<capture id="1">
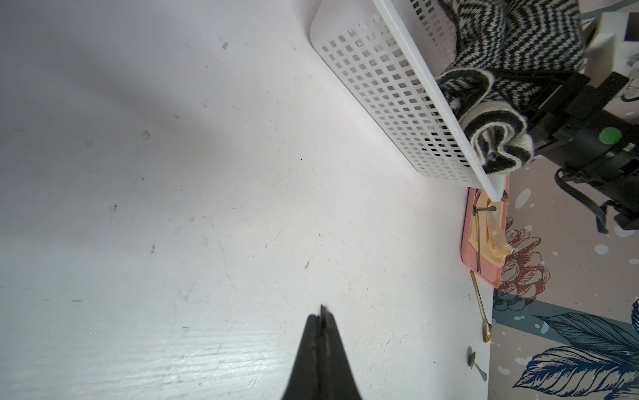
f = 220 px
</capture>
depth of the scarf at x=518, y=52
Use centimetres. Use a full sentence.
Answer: The distance between the lens and the scarf at x=518, y=52 is 24.7 centimetres.
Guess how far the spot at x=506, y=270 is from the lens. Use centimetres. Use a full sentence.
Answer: In camera coordinates, the spot at x=506, y=270 has a depth of 69.1 centimetres.
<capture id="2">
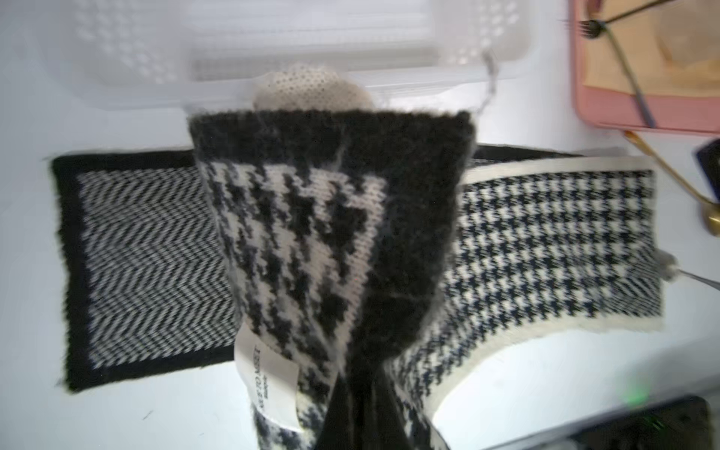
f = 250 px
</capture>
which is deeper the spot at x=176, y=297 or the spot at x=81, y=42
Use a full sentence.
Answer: Between the spot at x=176, y=297 and the spot at x=81, y=42, the more distant from the lens is the spot at x=176, y=297.
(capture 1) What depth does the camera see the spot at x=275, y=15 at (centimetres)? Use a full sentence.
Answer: Relative to the camera, the spot at x=275, y=15 sits at a depth of 21.4 centimetres.
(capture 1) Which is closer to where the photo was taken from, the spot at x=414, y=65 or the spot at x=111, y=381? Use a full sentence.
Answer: Looking at the spot at x=414, y=65 and the spot at x=111, y=381, what sits nearer the lens is the spot at x=111, y=381.
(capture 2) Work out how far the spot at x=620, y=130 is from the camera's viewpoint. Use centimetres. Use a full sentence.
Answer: The distance between the lens and the spot at x=620, y=130 is 33.7 centimetres.
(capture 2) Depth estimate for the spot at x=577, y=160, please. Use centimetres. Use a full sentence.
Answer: In camera coordinates, the spot at x=577, y=160 has a depth of 32.4 centimetres.
